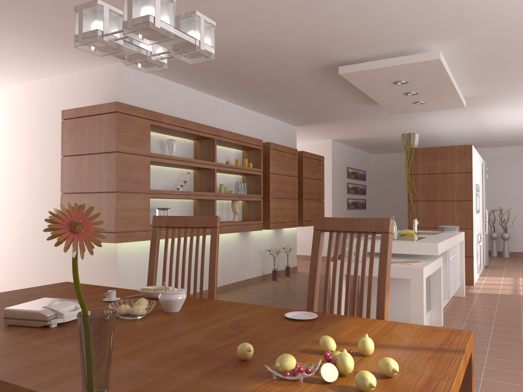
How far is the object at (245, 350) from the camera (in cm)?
107.1
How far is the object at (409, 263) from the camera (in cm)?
372.4
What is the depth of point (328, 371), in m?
0.921
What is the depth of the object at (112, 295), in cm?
175.6
